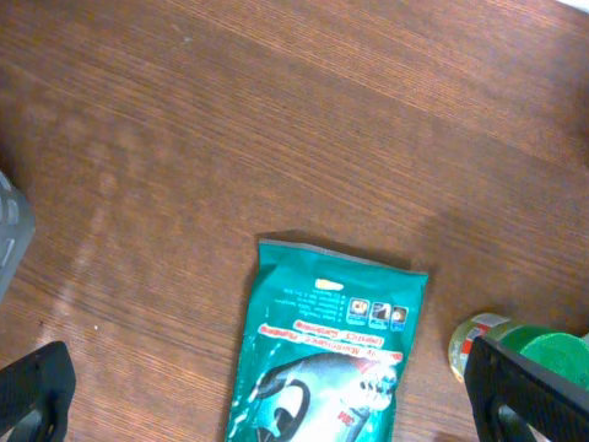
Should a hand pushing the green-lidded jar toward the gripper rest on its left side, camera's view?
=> no
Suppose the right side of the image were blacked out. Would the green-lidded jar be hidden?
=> yes
